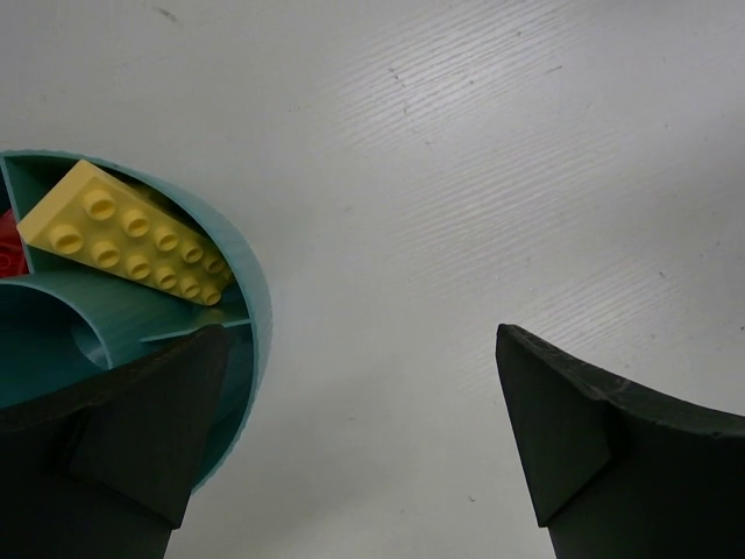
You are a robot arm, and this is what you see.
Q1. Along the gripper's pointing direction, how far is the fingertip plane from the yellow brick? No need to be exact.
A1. I'd say 3 cm.

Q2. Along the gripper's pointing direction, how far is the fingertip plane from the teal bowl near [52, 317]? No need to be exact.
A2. I'd say 4 cm.

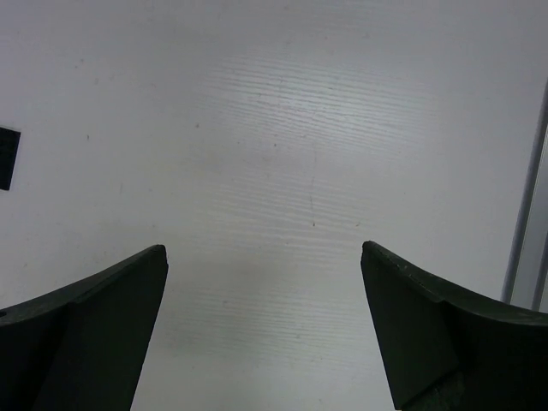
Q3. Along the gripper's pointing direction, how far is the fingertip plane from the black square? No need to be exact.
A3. I'd say 13 cm.

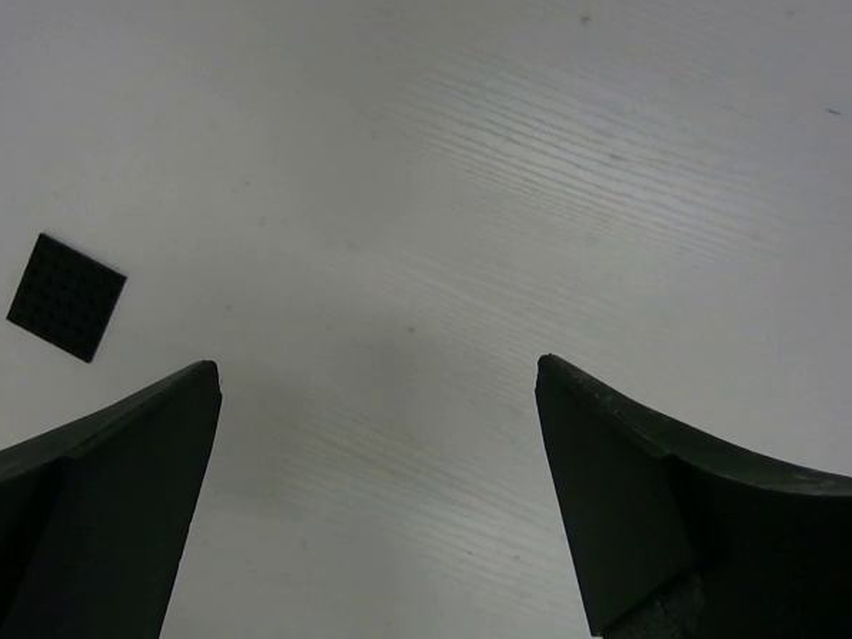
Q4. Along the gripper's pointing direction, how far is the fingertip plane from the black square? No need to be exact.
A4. I'd say 10 cm.

